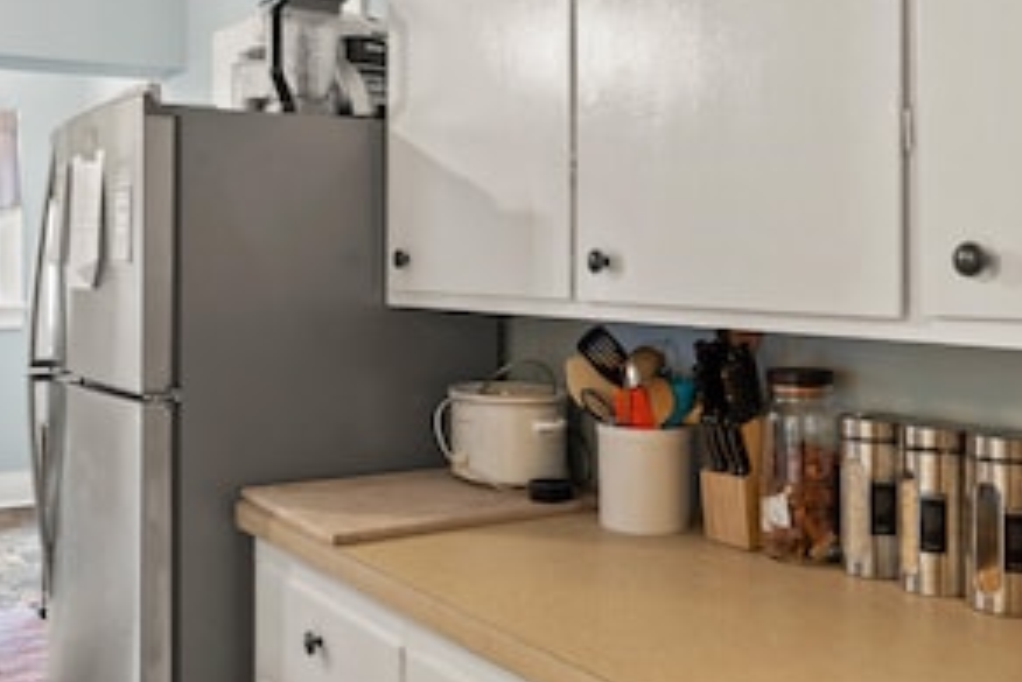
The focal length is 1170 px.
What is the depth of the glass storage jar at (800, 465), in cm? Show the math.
Edges: (801, 366), (800, 560)
Actual size ≈ 27.8 cm
Size in pixels = √((801 - 800)² + (560 - 366)²) = 194 px
Depth = focal length × actual size / size in pixels = 1170 × 27.8 / 194 = 167.7 cm
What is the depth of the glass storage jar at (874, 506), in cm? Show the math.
Edges: (871, 414), (868, 579)
Actual size ≈ 22.3 cm
Size in pixels = √((871 - 868)² + (579 - 414)²) = 165 px
Depth = focal length × actual size / size in pixels = 1170 × 22.3 / 165 = 158.1 cm
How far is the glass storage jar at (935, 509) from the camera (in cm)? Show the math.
Edges: (932, 422), (931, 597)
Actual size ≈ 22.3 cm
Size in pixels = √((932 - 931)² + (597 - 422)²) = 175 px
Depth = focal length × actual size / size in pixels = 1170 × 22.3 / 175 = 149.1 cm
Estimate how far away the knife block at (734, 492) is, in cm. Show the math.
Edges: (758, 416), (745, 551)
Actual size ≈ 20.5 cm
Size in pixels = √((758 - 745)² + (551 - 416)²) = 136 px
Depth = focal length × actual size / size in pixels = 1170 × 20.5 / 136 = 176.4 cm
